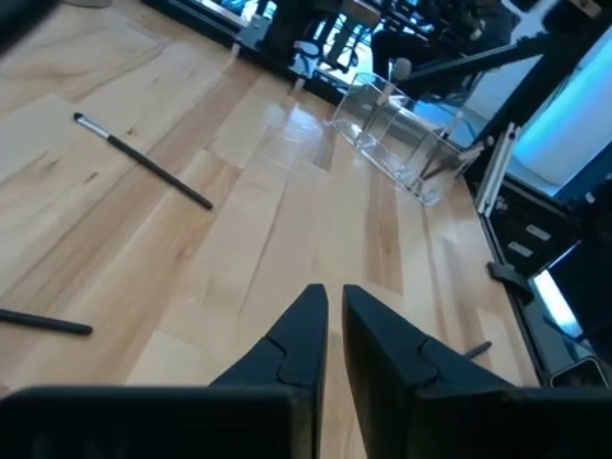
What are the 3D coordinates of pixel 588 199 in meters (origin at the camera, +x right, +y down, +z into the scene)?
(0.490, -0.052, 0.720)

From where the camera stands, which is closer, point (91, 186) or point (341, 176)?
point (91, 186)

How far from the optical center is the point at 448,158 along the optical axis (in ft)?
1.752

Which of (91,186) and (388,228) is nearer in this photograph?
(91,186)

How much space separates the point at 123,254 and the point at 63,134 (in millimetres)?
130

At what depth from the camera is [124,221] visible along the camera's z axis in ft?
0.941

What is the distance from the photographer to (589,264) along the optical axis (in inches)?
93.29

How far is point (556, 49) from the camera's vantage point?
0.572 m

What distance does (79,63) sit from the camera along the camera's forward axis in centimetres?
41.0

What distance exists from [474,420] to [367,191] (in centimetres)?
45.9

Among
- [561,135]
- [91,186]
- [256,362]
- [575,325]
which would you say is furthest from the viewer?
[561,135]

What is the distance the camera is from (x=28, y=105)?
1.079 ft

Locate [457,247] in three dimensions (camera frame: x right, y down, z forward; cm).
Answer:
(17.9, 2.2, 49.4)

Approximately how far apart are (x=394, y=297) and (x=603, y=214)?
0.547 meters

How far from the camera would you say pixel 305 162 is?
0.474 metres

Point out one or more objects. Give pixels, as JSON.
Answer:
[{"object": "clear plastic holder", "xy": [397, 129]}]

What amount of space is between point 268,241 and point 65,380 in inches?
7.12

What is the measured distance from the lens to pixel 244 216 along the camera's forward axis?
0.352 metres
